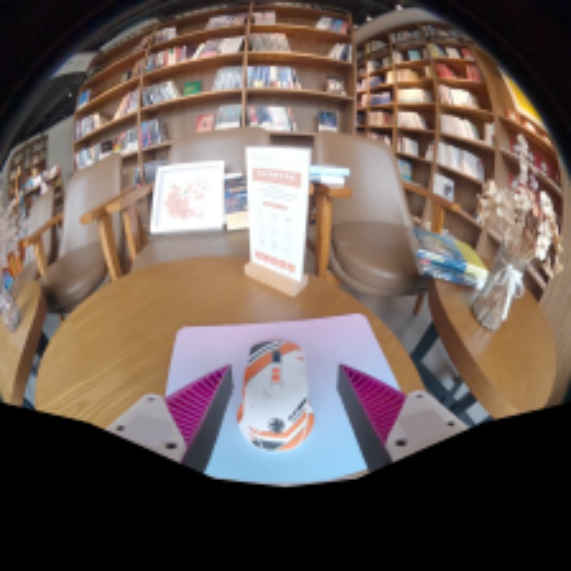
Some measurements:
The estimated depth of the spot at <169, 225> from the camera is 74.0cm.
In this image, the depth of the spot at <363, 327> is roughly 29.2cm.
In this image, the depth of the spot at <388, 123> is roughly 223.8cm.
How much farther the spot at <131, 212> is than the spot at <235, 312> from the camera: 29.4cm.
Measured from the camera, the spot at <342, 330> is 28.8cm away.
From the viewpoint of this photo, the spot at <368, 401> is 10.0cm away.
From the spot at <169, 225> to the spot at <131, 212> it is 16.9cm.
